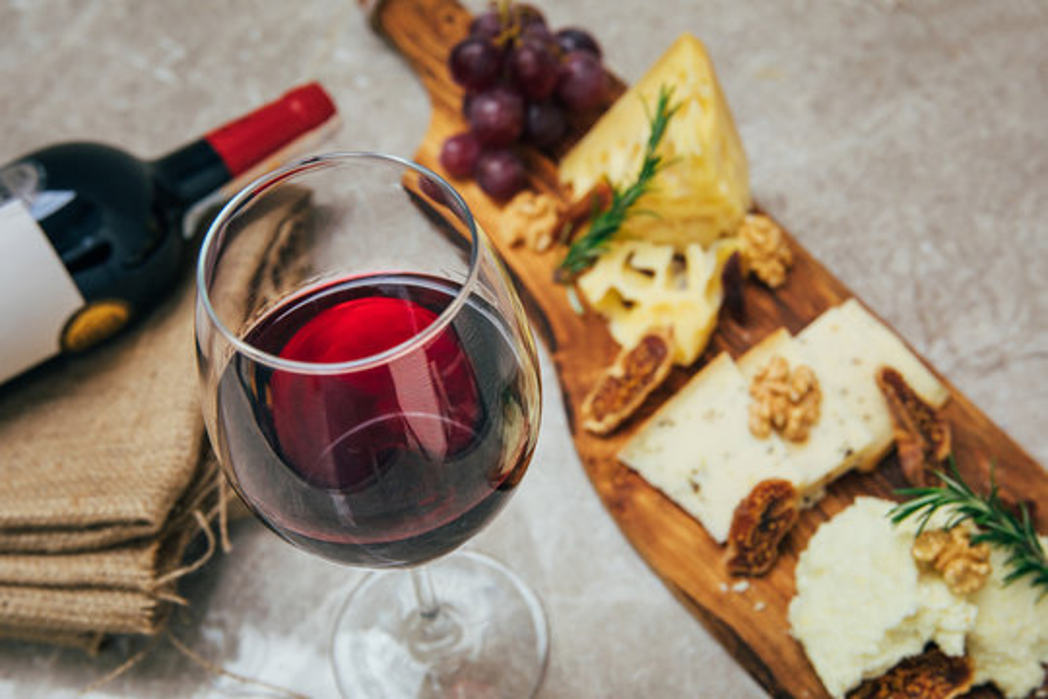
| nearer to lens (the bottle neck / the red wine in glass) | the red wine in glass |
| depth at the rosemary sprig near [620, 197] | 632 mm |
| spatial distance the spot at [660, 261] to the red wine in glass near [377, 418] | 236 mm |
